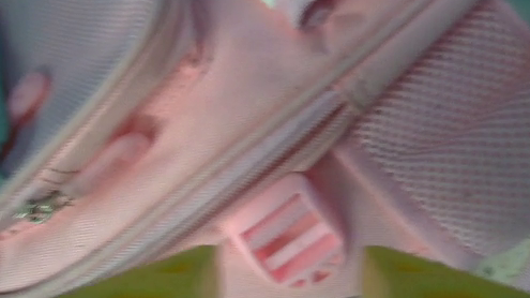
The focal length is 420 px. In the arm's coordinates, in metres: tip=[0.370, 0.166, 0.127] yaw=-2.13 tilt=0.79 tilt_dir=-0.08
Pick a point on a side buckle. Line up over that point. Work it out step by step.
Side buckle: at (283, 240)
Going straight down, the gripper lands at: (365, 242)
Offset right in the image ≈ -0.026 m
Offset up in the image ≈ 0.002 m
Image right, in the arm's axes = (cos(yaw), sin(yaw)) = (cos(-2.13), sin(-2.13)) = (-0.531, -0.848)
Image up, in the arm's axes = (-sin(yaw), cos(yaw)) = (0.848, -0.531)
Move = offset right * image right + offset up * image up = -0.026 * (-0.531, -0.848) + 0.002 * (0.848, -0.531) = (0.016, 0.021) m
Goal = tip + move = (0.370, 0.166) + (0.016, 0.021) = (0.386, 0.187) m
Length of the move = sqrt(0.016^2 + 0.021^2) = 0.026 m
Lined up to begin with (within 0.02 m)? 0.026 >= 0.02, so no
